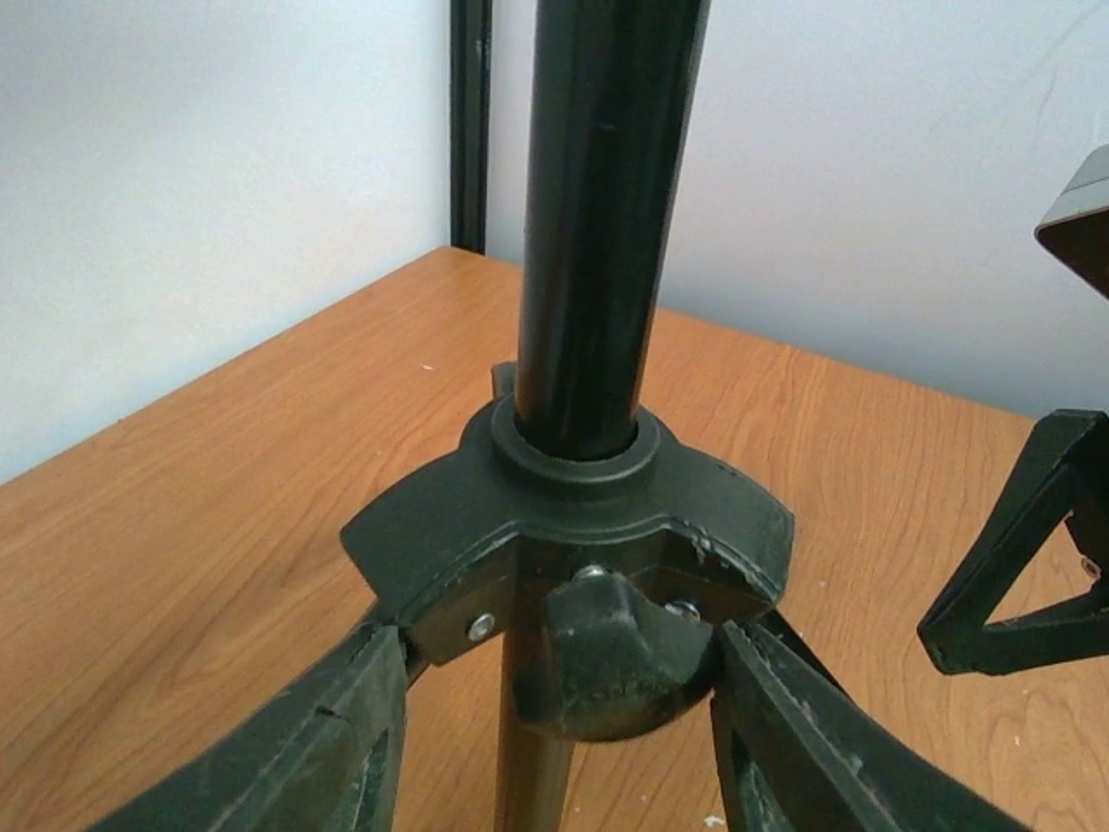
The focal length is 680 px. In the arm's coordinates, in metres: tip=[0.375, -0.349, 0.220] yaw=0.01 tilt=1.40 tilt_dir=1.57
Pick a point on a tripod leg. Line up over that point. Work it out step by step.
Tripod leg: at (532, 767)
Going straight down, the gripper lands at: (558, 666)
Gap right in the picture ~ -0.001 m
Gap up in the picture ~ 0.024 m, ignoring height (the point only appears below the landing spot because of the viewpoint)
Picture right, in the arm's axes = (cos(yaw), sin(yaw)) = (cos(0.01), sin(0.01)) = (1.000, 0.010)
Picture up, in the arm's axes = (-sin(yaw), cos(yaw)) = (-0.010, 1.000)
Move = gap right * picture right + gap up * picture up = -0.001 * (1.000, 0.010) + 0.024 * (-0.010, 1.000) = (-0.001, 0.024) m
Target = tip + move = (0.375, -0.349) + (-0.001, 0.024) = (0.374, -0.325) m
Distance to move = sqrt((-0.001)**2 + 0.024**2) = 0.024 m
Lined up before the move (within 0.02 m)? 0.024 >= 0.02, so no
